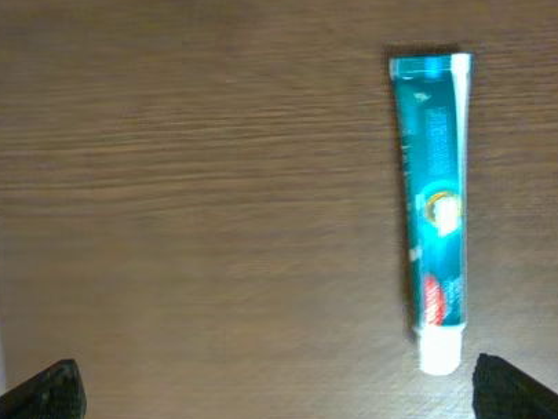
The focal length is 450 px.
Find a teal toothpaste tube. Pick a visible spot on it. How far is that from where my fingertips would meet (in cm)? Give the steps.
Where the fingertips would meet: pixel (265, 384), depth ≈ 9.5 cm
Teal toothpaste tube: pixel (430, 77), depth ≈ 20.1 cm
Forward = object depth − fingertip depth = 20.1 − 9.5 = 10.6 cm
Right of the fingertips ≈ 7.5 cm
Down from the fingertips ≈ -9.9 cm
Total distance = √(forward² + right² + down²) = √(10.6² + 7.5² + (-9.9)²) = 16.3 cm
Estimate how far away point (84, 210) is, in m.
0.238
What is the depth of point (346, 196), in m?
0.223
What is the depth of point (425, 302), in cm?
20.7
